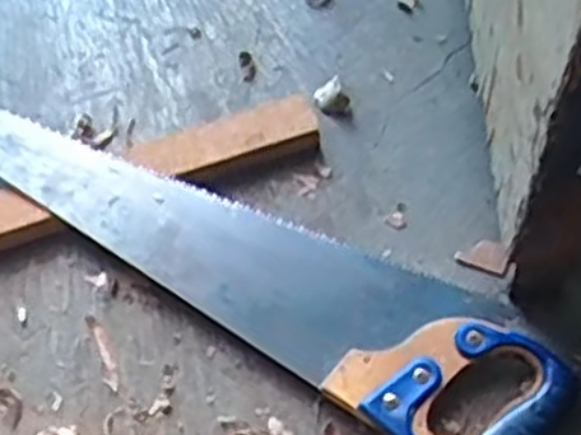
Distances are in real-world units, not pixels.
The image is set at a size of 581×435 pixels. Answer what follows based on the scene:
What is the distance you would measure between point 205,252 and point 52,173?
11.9 cm

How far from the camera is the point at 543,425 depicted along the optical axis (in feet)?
1.924

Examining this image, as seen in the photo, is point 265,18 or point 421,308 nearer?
point 421,308

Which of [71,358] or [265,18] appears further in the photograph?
[265,18]

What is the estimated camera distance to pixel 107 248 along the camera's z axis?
0.650m

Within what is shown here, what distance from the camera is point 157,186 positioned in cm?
65.8

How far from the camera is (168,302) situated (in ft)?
2.145

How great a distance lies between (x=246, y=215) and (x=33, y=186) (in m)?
0.144

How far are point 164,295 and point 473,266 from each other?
209mm

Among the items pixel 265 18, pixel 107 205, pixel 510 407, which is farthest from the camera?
pixel 265 18

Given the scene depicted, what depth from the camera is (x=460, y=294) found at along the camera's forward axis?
24.68 inches

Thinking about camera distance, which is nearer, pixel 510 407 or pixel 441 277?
pixel 510 407

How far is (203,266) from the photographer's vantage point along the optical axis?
64.1cm

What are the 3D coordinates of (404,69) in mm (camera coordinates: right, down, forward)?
(84, -110, 723)

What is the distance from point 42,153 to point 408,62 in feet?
0.885

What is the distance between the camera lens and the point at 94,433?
0.618m

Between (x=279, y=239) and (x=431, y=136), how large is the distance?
0.143 metres

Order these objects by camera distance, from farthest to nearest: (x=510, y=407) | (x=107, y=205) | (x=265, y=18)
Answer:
(x=265, y=18), (x=107, y=205), (x=510, y=407)

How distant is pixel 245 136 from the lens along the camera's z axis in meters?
0.675

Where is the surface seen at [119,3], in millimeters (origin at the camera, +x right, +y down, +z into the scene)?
(-129, -162, 756)

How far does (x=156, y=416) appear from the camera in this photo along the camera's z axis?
0.621 metres

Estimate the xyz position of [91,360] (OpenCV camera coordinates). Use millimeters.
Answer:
(-130, 94, 637)

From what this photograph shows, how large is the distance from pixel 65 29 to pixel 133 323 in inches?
9.51
